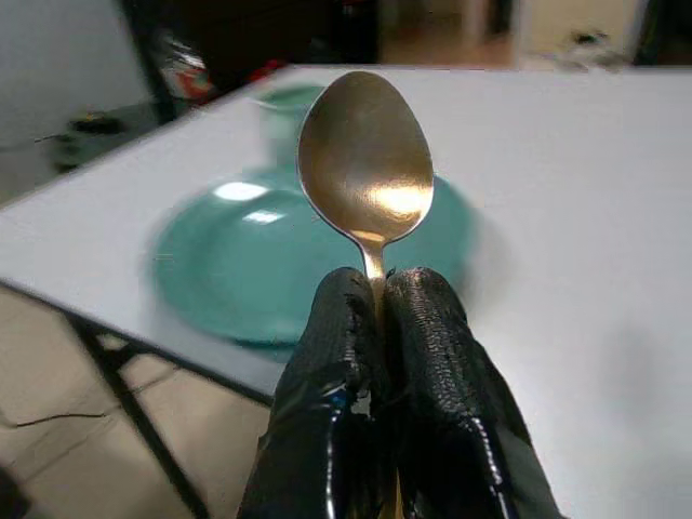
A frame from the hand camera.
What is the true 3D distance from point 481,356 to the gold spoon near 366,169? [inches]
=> 3.1 inches
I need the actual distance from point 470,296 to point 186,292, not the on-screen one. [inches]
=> 7.1 inches
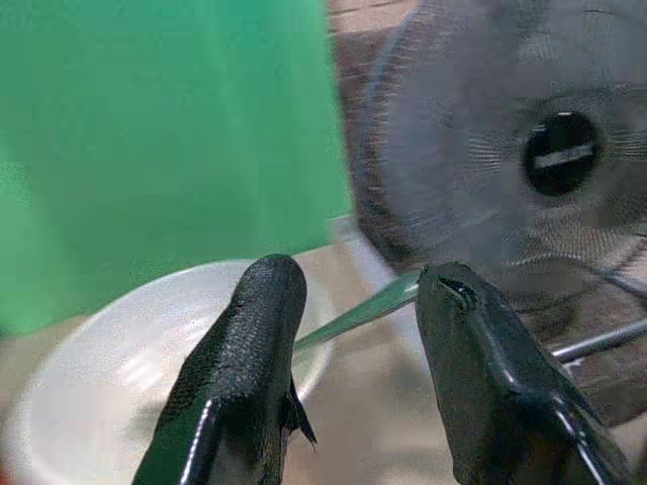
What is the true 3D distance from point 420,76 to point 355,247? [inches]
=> 8.7 inches
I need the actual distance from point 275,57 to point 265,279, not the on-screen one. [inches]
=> 11.4 inches
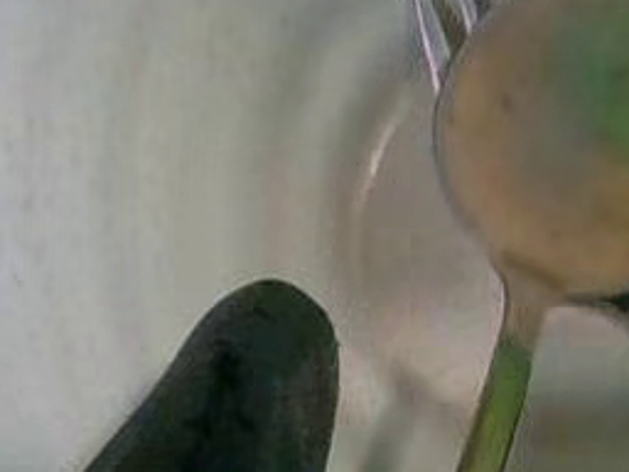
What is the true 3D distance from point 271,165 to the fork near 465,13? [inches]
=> 1.4 inches
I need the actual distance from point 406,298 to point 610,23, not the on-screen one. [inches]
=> 1.9 inches
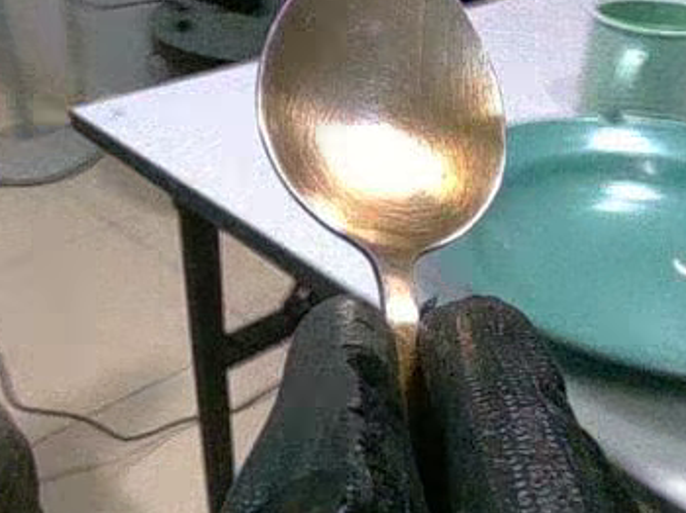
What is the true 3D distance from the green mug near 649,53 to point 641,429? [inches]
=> 10.0 inches
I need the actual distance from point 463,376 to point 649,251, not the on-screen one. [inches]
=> 12.9 inches
